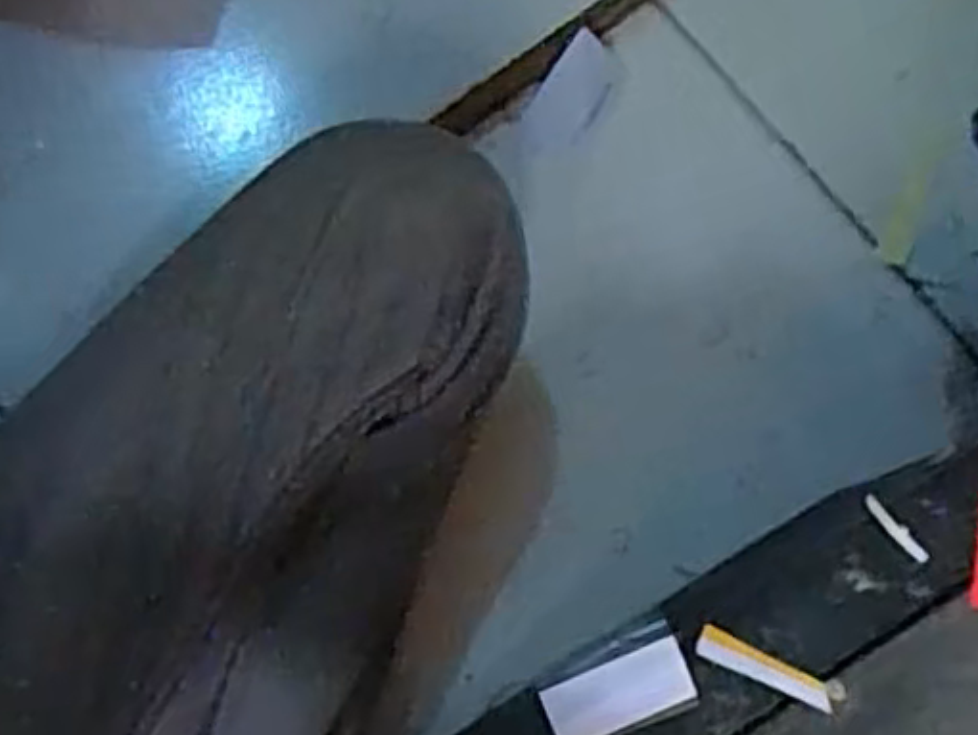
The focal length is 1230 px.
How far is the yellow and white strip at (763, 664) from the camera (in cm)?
38.9
